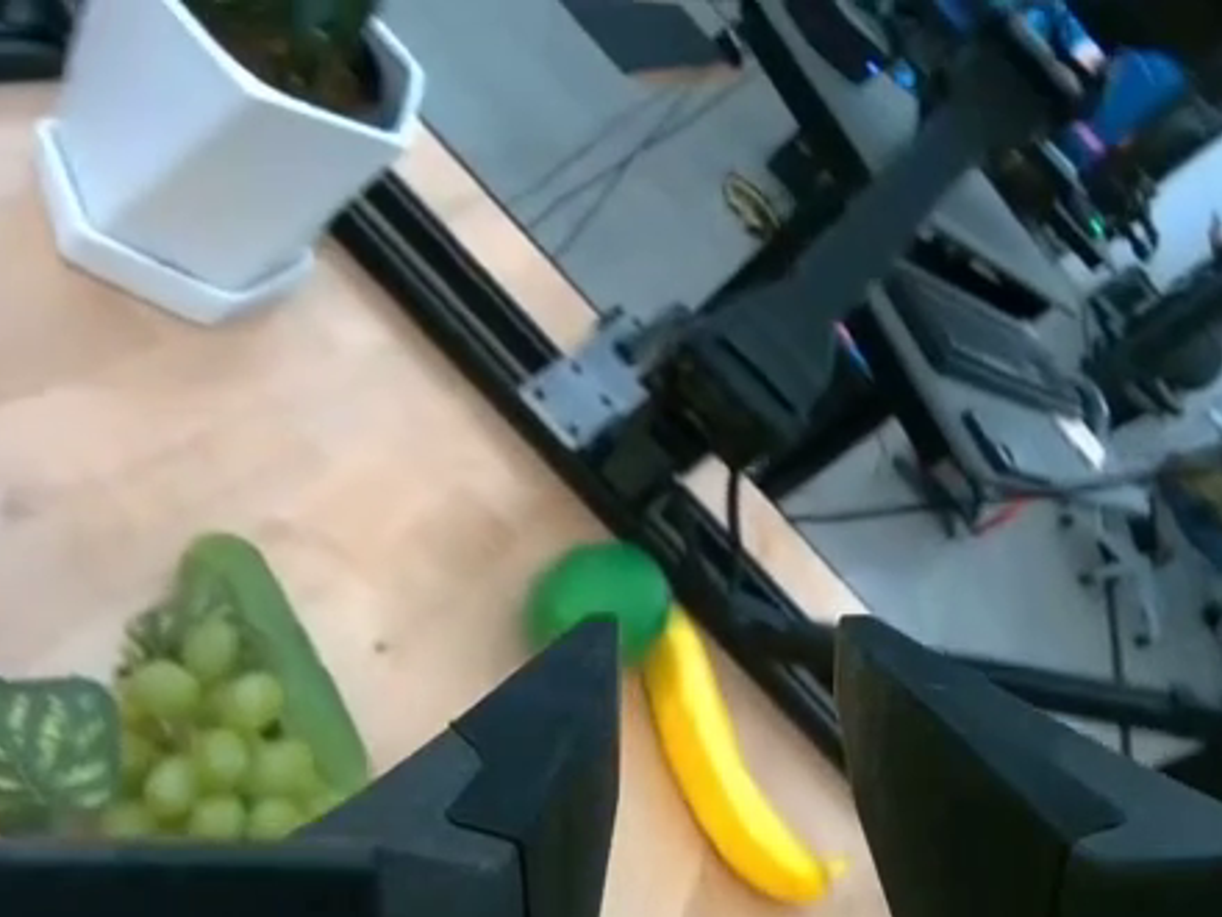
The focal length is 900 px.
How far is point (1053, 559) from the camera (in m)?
3.81
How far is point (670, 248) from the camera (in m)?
3.03
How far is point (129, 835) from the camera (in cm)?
27.8
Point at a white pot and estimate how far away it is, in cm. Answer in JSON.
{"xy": [204, 170], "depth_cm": 37.4}
